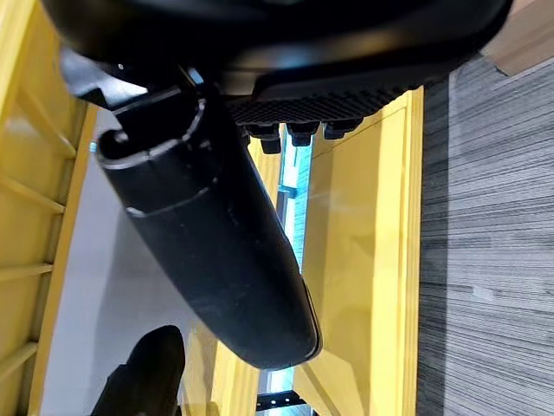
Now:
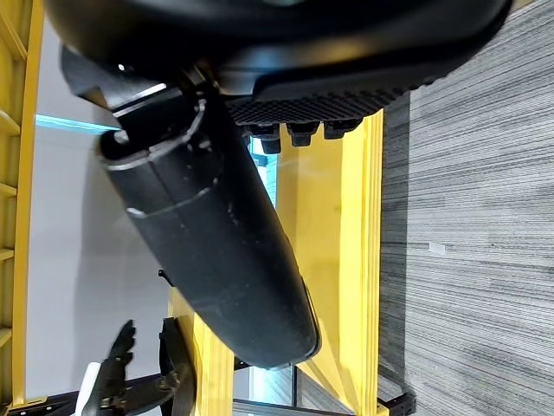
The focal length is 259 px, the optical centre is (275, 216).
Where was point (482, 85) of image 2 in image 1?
[528, 124]
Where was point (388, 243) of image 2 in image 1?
[426, 284]
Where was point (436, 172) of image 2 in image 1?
[480, 210]
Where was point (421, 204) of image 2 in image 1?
[464, 244]
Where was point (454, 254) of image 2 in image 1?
[504, 300]
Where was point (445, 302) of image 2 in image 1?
[493, 354]
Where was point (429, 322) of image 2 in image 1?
[474, 377]
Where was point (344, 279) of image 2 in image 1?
[377, 319]
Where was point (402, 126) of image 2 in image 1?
[440, 162]
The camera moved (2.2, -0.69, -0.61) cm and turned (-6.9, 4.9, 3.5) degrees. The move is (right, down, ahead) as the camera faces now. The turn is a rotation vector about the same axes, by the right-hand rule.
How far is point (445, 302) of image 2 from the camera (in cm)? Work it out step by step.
Same point in image 1: (493, 354)
Lens distortion: small
With the camera's turn undone = (493, 354) rotated by (6.9, -4.9, -3.5) degrees = (454, 298)
Shift in x = 454 - 445 = 9 px, too small to triangulate
Estimated depth ≈ 60.5 cm
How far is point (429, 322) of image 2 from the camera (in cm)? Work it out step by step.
Same point in image 1: (474, 377)
Lens distortion: small
With the camera's turn undone = (474, 377) rotated by (6.9, -4.9, -3.5) degrees = (438, 319)
Shift in x = 438 - 429 = 9 px, too small to triangulate
Estimated depth ≈ 63.5 cm
